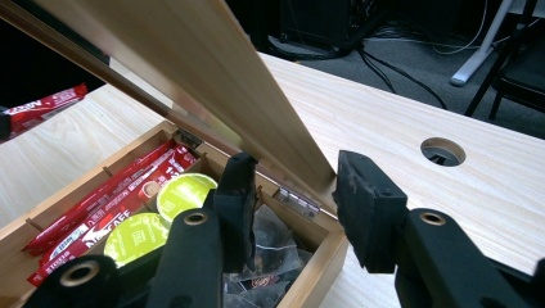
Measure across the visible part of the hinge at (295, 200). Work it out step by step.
Real span ≈ 3.5 cm
Endpoints: (279, 191), (316, 213)
Apparent span = sqrt((316 - 279)^2 + (213 - 191)^2) = 43 px
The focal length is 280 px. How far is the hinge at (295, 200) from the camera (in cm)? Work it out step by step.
Distance = focal length * real span / apparent span = 280 * 3.5 / 43 = 22.8 cm
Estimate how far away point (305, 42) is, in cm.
179.7
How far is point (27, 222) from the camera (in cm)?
23.0
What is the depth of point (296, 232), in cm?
23.2
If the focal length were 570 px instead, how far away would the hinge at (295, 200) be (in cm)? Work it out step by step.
Distance = focal length * real span / apparent span = 570 * 3.5 / 43 = 46.4 cm
